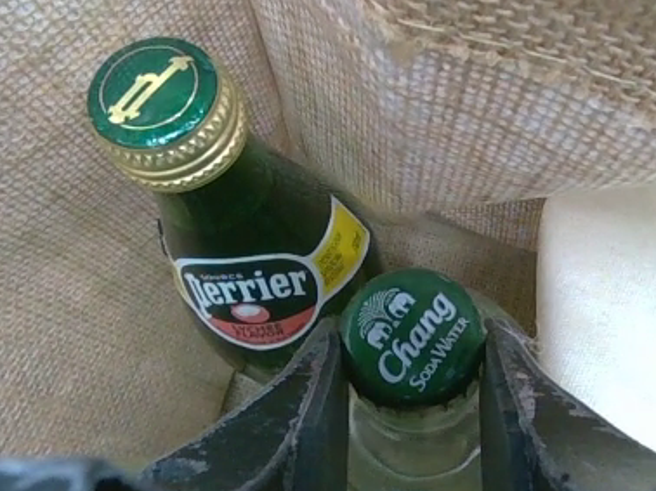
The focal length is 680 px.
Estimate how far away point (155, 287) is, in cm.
21.7
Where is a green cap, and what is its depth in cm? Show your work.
Pixel: (410, 328)
Opposite edges: (345, 350), (482, 326)
Apparent span = sqrt((482 - 345)^2 + (350 - 326)^2) = 139 px
Physical span ≈ 2.5 cm
Distance = focal length * physical span / apparent span = 680 * 2.5 / 139 = 12.2 cm
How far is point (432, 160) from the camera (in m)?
0.130
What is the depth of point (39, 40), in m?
0.121
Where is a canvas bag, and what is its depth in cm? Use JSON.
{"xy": [464, 51], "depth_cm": 9.0}
